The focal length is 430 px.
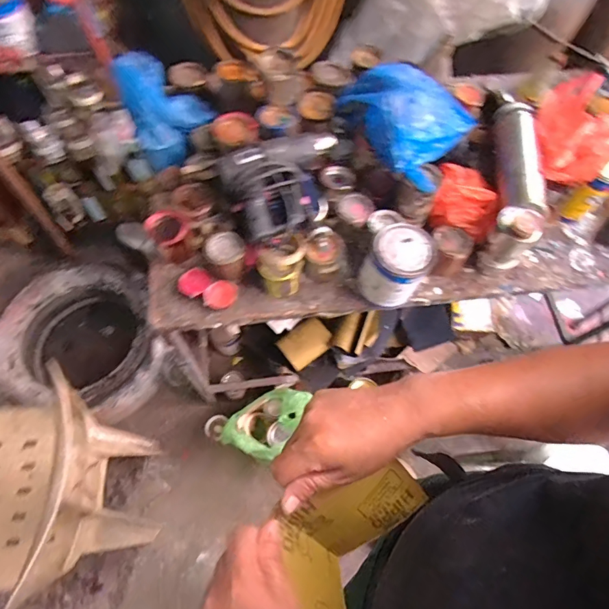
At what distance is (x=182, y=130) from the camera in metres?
0.87

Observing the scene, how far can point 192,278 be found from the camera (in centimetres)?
77.1

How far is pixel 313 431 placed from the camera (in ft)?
1.20

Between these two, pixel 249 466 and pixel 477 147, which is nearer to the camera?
pixel 477 147

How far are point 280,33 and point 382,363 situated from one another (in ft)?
3.14

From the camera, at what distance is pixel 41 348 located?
1.41m

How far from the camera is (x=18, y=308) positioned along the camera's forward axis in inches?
52.63

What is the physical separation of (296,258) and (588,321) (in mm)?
1338

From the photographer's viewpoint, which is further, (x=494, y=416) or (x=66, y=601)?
(x=66, y=601)

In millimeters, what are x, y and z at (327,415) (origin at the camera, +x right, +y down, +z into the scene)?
(20, 97, 375)

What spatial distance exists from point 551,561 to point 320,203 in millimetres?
685

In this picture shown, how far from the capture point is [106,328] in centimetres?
156.1

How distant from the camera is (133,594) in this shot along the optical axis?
4.021ft

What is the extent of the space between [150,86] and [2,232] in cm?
107.0

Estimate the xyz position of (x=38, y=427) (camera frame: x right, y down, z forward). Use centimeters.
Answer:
(-64.1, 29.6, 102.6)

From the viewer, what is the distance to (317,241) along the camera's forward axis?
30.98 inches

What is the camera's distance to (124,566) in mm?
1229

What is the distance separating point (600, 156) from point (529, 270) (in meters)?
0.23

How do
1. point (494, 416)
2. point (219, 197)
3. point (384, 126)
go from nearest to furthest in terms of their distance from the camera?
point (494, 416) < point (384, 126) < point (219, 197)

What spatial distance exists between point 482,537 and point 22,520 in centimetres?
103.9

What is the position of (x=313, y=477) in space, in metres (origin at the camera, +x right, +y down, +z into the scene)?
(0.008, 0.145, 0.356)

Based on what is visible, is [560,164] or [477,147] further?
[477,147]

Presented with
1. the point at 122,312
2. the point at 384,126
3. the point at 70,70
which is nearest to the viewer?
the point at 384,126
